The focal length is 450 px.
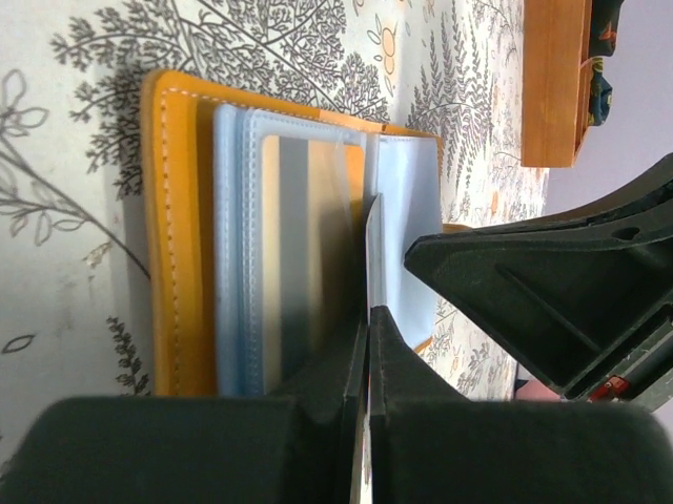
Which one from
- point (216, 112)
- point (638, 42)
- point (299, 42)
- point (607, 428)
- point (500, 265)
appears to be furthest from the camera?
point (638, 42)

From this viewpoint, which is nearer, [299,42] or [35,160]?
[35,160]

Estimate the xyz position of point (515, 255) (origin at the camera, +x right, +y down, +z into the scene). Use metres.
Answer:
(0.068, 0.001, 0.167)

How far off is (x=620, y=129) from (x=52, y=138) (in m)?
0.712

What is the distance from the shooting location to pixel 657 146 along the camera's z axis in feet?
1.917

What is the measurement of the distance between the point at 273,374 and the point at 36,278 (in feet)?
0.182

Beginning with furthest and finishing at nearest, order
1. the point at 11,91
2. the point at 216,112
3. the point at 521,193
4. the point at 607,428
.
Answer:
the point at 521,193 > the point at 216,112 > the point at 11,91 > the point at 607,428

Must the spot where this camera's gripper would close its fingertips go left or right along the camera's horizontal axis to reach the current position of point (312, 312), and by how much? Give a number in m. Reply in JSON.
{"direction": "left", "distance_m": 0.018}

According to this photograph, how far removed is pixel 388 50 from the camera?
171mm

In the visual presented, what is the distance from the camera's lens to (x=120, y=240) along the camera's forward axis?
0.287 ft

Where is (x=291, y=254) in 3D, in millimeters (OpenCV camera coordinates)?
(-11, 1, 116)

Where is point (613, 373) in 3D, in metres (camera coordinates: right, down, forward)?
(0.101, 0.044, 0.155)

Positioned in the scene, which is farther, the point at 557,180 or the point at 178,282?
the point at 557,180

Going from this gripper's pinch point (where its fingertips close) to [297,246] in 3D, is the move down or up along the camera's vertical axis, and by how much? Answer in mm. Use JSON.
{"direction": "up", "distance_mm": 22}

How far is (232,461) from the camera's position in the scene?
31 mm

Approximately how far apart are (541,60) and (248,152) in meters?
0.383

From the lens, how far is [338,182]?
0.442ft

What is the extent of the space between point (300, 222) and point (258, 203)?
18mm

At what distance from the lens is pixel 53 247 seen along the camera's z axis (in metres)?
0.078

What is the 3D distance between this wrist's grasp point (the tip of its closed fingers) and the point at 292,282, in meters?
0.040

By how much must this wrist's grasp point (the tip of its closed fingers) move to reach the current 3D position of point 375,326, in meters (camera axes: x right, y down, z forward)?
(-0.001, 0.000, -0.028)

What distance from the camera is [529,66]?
1.290ft

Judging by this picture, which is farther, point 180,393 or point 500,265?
point 500,265

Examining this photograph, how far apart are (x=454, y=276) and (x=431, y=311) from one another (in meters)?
0.047

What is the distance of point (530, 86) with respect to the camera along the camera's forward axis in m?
0.400

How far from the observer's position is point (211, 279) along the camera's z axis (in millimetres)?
100

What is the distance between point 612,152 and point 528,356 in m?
0.575
